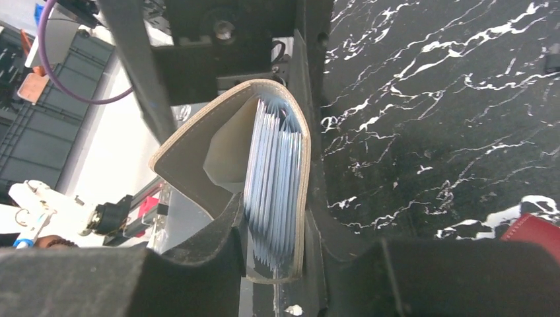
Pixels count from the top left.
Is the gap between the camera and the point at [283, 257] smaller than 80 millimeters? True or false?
false

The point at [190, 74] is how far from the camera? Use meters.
0.210 meters

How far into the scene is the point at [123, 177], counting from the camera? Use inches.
61.3 inches

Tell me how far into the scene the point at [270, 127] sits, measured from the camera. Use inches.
5.1 inches

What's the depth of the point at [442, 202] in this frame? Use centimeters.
28.1 centimeters

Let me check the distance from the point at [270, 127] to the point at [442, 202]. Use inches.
9.1 inches

